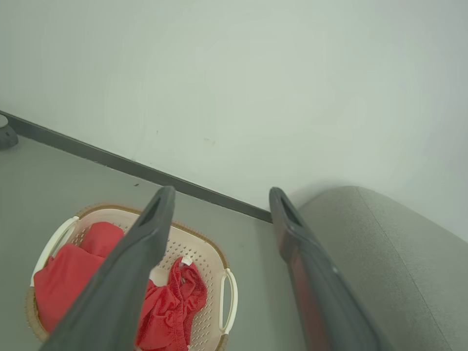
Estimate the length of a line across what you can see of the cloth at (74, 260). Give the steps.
Real span ≈ 15.3 cm
Endpoints: (38, 309), (103, 222)
Apparent span = √((103 − 38)² + (309 − 222)²) = 109 px
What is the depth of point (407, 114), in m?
0.58
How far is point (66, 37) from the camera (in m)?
0.44
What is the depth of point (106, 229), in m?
0.40
